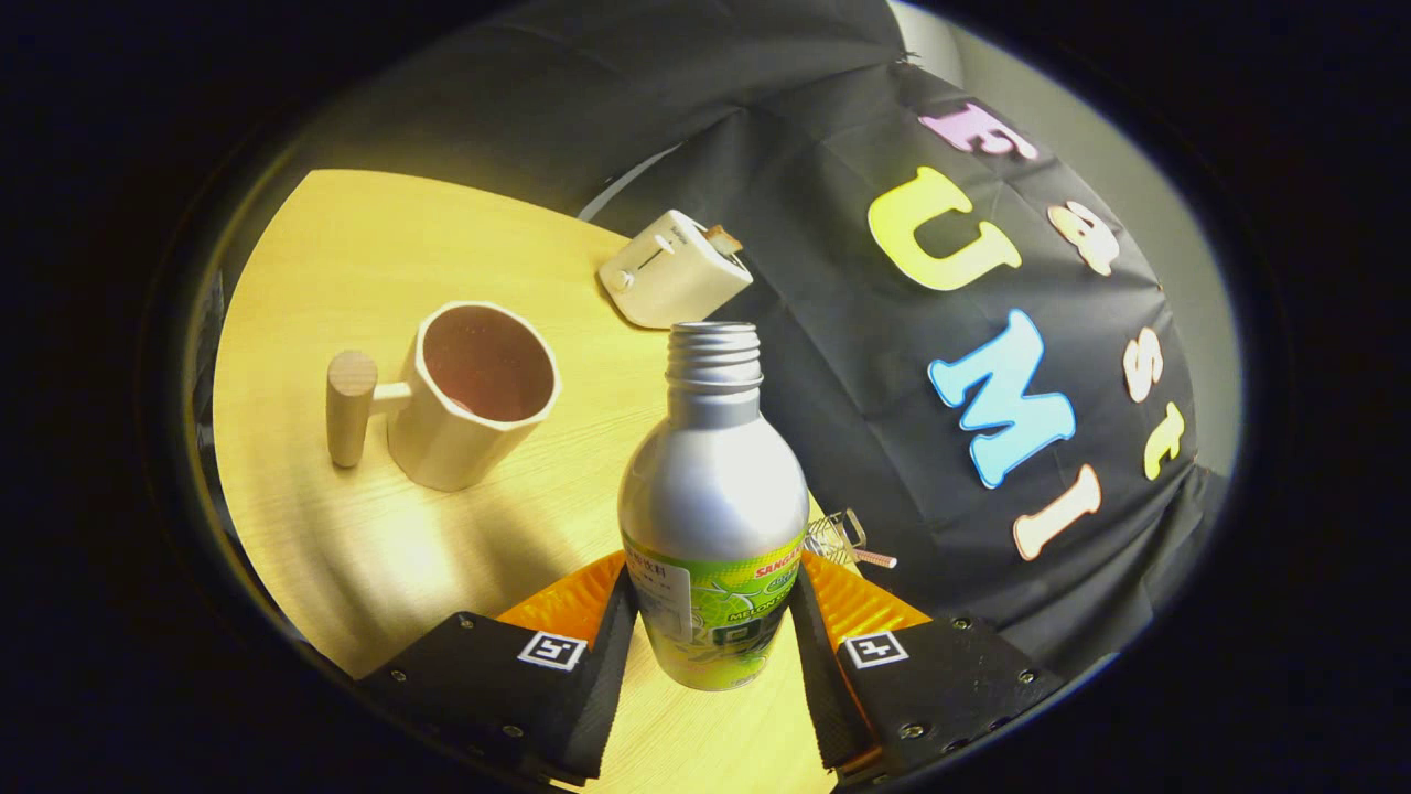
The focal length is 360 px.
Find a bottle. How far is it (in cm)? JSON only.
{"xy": [712, 500], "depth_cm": 9.1}
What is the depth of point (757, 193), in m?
0.731
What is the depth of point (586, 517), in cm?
28.2
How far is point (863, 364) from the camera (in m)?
0.687
